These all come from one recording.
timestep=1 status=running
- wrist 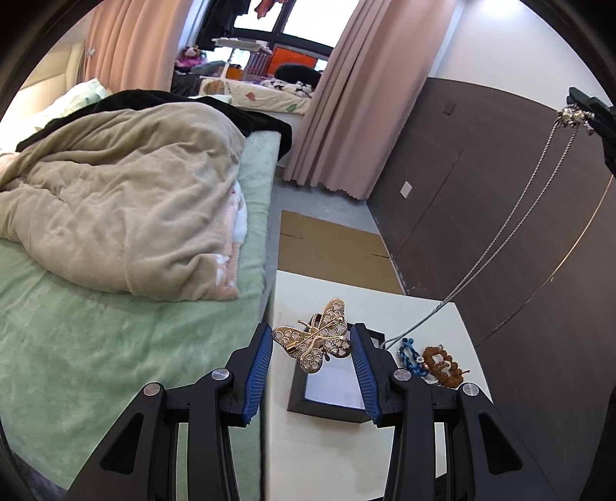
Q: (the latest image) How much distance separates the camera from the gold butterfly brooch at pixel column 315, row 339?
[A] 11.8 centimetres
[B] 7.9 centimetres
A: A
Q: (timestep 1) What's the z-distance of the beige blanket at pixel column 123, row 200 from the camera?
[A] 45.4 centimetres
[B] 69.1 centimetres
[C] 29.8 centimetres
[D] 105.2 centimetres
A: C
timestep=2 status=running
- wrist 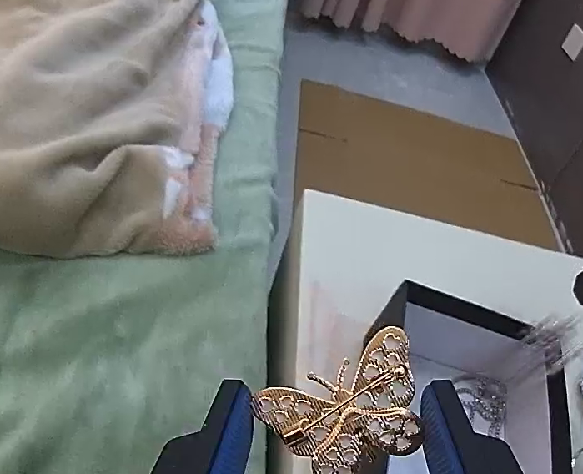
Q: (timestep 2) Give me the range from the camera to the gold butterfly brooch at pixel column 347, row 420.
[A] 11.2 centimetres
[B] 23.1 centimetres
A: A
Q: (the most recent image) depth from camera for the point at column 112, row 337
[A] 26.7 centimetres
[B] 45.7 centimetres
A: A
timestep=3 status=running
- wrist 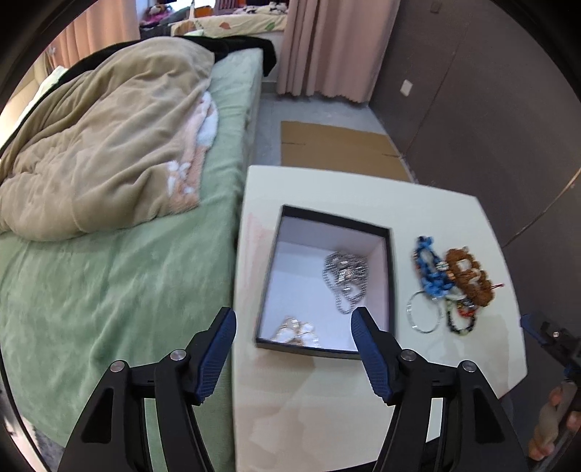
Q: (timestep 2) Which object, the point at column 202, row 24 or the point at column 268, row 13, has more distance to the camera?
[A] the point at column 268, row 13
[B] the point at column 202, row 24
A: A
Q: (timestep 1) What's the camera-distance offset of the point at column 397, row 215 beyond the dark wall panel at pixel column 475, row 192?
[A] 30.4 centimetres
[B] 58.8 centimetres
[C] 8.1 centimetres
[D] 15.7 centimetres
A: B
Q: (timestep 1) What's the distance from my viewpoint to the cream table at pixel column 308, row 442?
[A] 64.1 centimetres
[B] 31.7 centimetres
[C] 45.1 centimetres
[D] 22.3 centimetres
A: D
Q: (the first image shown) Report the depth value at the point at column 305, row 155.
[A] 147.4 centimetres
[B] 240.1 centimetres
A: A
